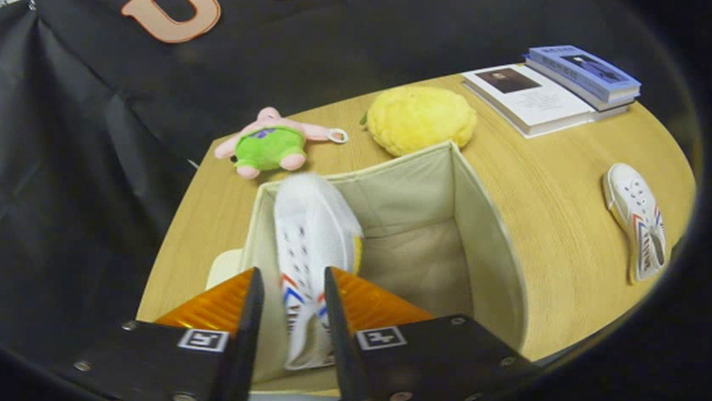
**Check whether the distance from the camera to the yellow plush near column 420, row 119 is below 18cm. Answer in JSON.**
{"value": false}

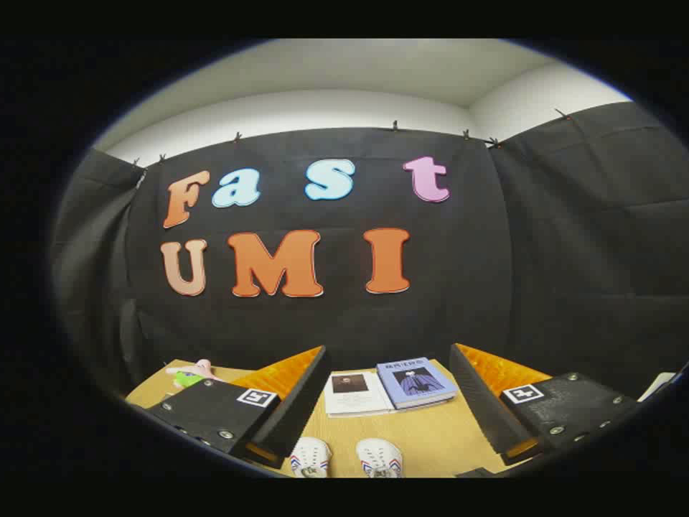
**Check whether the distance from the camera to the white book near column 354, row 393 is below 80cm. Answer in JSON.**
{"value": true}

